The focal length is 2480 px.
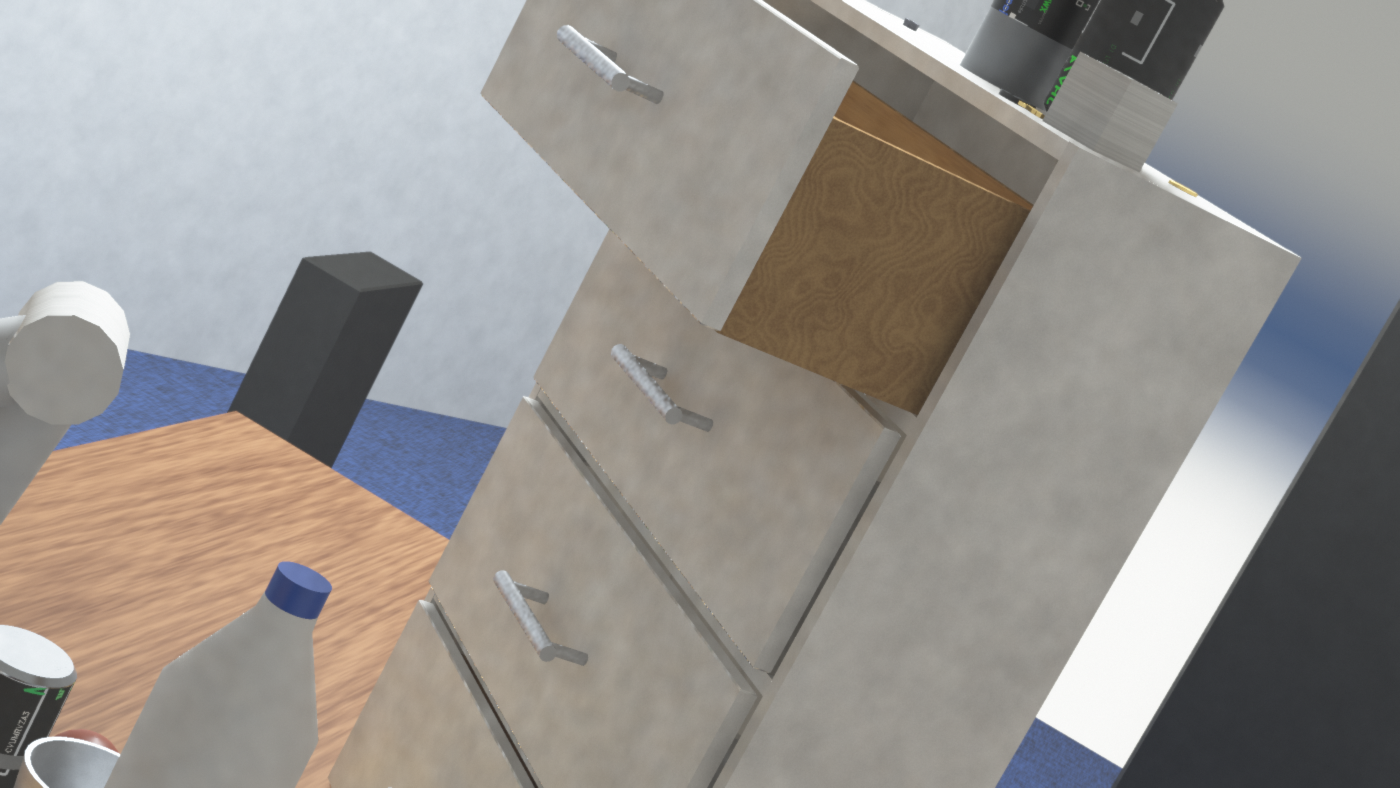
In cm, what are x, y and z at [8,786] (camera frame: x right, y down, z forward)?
(-41.2, 23.4, 147.6)

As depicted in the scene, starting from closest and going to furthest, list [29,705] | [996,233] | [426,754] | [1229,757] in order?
1. [996,233]
2. [29,705]
3. [426,754]
4. [1229,757]

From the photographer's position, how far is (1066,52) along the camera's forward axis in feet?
4.88

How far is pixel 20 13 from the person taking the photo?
4585 mm

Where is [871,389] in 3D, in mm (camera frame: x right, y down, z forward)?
(91, -2, 1319)

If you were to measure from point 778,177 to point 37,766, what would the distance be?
21.98 inches

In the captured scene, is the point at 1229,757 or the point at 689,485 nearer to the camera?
the point at 689,485

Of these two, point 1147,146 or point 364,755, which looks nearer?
point 1147,146

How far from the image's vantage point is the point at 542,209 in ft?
18.78

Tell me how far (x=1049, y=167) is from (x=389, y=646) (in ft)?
2.65

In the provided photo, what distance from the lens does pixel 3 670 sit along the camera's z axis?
4.747ft

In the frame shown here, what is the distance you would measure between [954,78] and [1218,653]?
307.5 cm

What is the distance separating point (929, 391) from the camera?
4.373ft

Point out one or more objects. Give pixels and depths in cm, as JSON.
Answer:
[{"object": "block", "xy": [1109, 112], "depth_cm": 133.3}]

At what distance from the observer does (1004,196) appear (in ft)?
4.52

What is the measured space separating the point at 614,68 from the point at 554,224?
4.41 m

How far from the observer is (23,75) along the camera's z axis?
15.268ft

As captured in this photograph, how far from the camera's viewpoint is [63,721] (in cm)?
170.1
